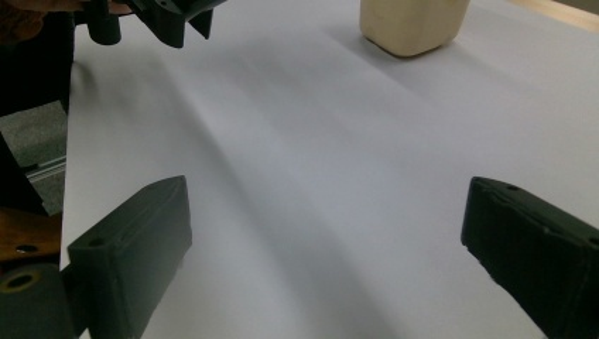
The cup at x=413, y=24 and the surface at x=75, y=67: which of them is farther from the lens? That's the surface at x=75, y=67.
